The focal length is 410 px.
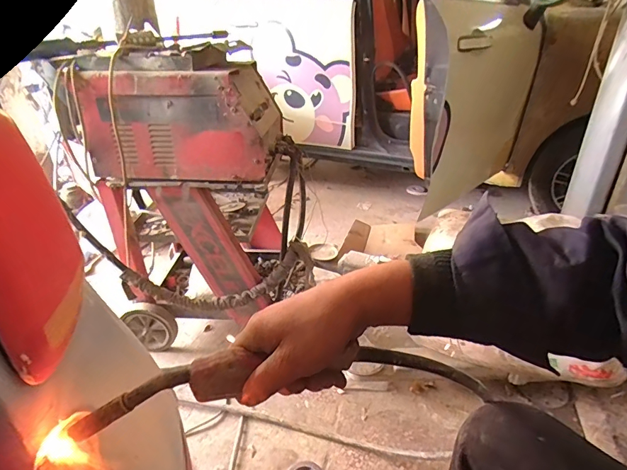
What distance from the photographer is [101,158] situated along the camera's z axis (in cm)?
107.7

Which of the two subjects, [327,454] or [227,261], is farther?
[227,261]

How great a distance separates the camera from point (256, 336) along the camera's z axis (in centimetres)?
37.0

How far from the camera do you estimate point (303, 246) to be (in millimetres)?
1258

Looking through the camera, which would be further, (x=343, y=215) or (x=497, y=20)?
(x=343, y=215)

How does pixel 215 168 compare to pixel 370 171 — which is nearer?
pixel 215 168

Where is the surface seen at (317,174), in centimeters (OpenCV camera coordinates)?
(2.3, -38.9, 263.6)

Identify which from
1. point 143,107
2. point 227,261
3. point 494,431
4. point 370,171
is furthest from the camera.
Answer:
point 370,171

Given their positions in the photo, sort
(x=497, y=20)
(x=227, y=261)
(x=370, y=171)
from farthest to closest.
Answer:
(x=370, y=171)
(x=497, y=20)
(x=227, y=261)

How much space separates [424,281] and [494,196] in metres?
2.053

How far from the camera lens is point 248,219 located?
4.313 ft

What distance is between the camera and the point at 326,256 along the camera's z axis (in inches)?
65.74

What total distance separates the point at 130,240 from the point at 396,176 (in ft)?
5.623

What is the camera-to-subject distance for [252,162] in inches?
41.91

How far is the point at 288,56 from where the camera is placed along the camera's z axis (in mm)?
2293

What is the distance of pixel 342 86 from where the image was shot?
2275mm

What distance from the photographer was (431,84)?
1.387 meters

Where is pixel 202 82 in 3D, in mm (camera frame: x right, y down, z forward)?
(-266, -366, 983)

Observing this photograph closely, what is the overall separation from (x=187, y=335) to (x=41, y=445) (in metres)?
1.129

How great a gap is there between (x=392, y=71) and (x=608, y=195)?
147.6cm

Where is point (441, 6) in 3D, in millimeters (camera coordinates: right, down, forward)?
(443, -795, 1424)

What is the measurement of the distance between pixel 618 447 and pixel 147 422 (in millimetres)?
1139

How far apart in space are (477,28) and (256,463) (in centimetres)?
152.2
